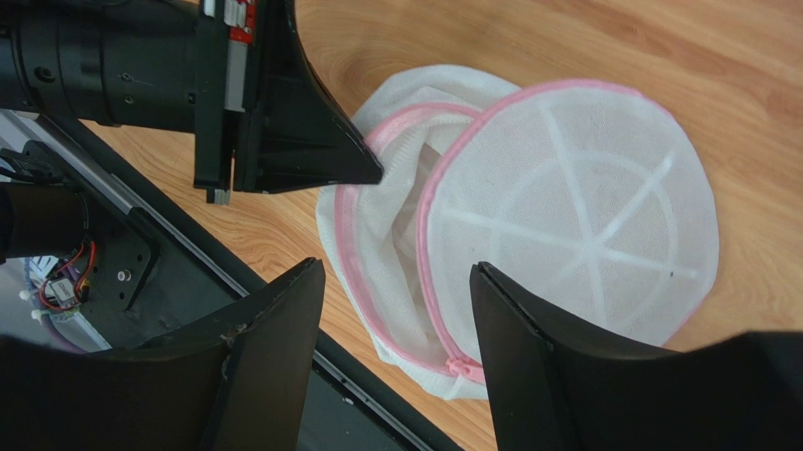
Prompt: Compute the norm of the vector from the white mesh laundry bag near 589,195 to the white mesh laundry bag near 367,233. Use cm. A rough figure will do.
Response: About 12cm.

